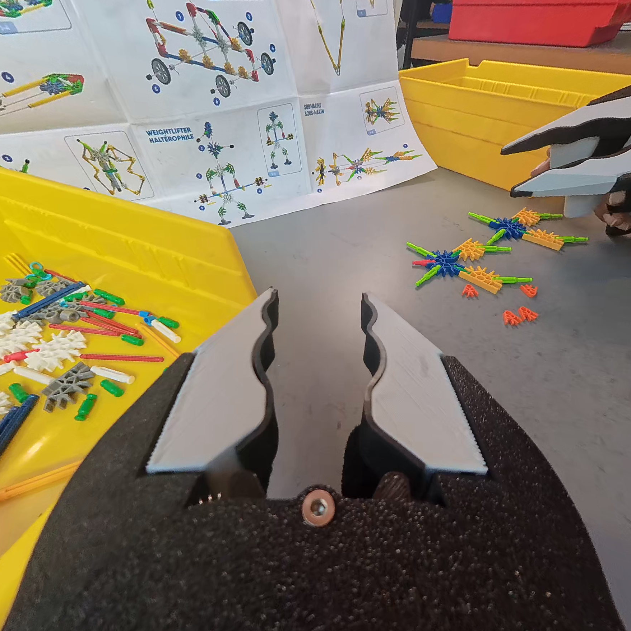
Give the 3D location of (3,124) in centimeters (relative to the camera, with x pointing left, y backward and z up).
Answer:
(27.5, -27.0, 16.9)

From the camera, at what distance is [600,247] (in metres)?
0.302

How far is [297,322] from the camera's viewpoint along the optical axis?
249 millimetres

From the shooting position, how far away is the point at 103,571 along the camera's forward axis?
0.047m

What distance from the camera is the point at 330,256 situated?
0.313 meters

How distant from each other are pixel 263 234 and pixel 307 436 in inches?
9.78

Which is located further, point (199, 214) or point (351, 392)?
point (199, 214)

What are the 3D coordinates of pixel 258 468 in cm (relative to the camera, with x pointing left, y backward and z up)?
(1.5, -7.4, -4.0)

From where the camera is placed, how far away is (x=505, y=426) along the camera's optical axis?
0.070 m

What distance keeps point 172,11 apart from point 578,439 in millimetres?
466

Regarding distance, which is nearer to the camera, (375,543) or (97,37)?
(375,543)

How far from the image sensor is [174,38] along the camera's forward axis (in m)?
0.280

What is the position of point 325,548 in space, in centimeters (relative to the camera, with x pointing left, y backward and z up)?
(-0.2, -4.6, -3.8)

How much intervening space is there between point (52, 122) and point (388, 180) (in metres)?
0.377

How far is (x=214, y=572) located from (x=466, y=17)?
91.2cm

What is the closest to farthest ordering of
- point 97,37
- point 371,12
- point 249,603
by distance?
point 249,603 → point 97,37 → point 371,12

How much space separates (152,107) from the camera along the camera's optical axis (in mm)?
298

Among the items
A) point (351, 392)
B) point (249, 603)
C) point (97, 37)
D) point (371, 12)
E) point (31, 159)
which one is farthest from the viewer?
point (371, 12)

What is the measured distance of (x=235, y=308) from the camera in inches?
7.65

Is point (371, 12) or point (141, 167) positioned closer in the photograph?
point (141, 167)

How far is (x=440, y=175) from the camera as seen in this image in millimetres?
444

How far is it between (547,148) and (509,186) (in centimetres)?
6.0

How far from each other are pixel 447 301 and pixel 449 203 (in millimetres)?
194
